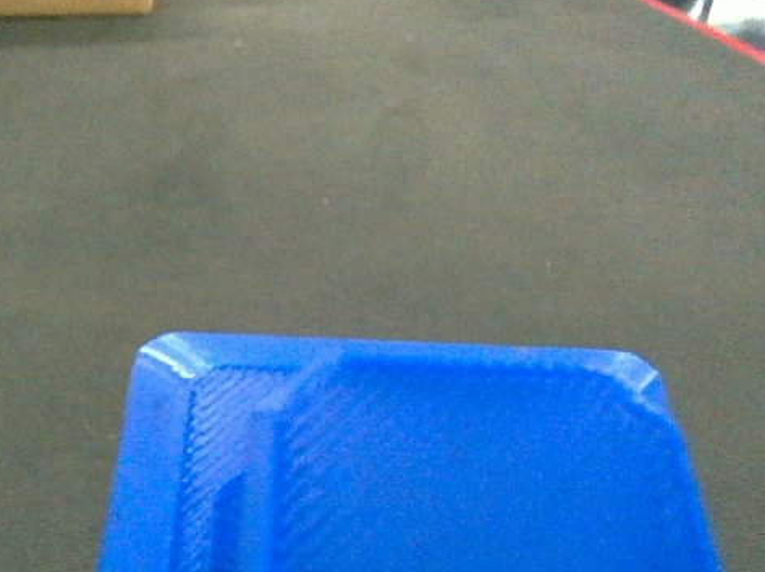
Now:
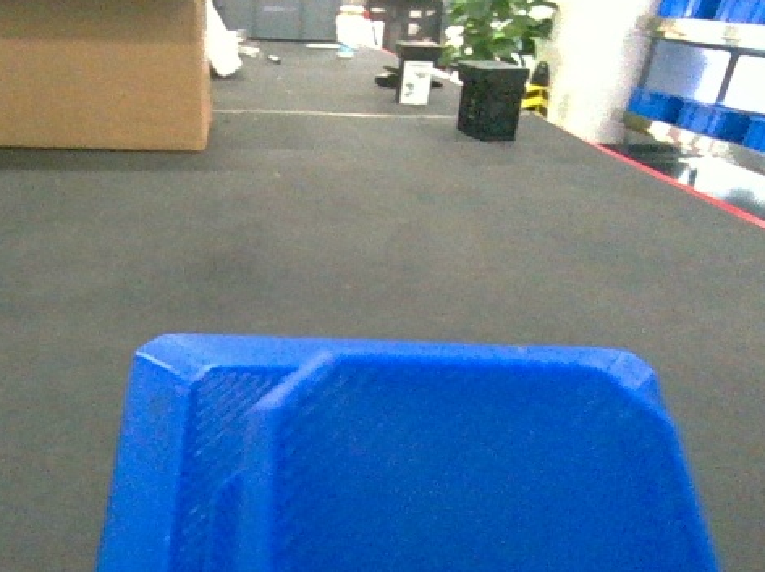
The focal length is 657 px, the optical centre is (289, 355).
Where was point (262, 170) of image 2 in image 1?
[221, 38]
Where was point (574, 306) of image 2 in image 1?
[600, 215]
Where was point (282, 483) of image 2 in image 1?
moved
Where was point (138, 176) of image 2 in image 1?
[69, 54]
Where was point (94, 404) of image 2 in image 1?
[8, 397]
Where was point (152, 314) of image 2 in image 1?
[84, 255]
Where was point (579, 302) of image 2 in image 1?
[606, 211]
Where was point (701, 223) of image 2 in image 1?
[745, 89]
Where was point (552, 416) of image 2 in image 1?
moved
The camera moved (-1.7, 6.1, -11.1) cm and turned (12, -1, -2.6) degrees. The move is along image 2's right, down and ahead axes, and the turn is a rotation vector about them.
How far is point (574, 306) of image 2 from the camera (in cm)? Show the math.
Same point in image 1: (600, 215)
Lens distortion: small
Without the rotation = (600, 215) rotated by (-12, 1, 2.6) degrees = (611, 368)
Disparity in y = 368 - 306 = 62 px
Pixels from centre = 368 - 355 = 13 px
Depth = (focal length * move down - pixels from centre * move ahead) / disparity = (657 * 6.1 - 13 * (-11.1)) / 62 = (4007.7 - (-144.3)) / 62 = 4152 / 62 = 67.0 cm
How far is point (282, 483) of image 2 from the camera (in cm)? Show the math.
Same point in image 1: it moved, so can't triangulate
Estimated depth ~ 7.3 cm
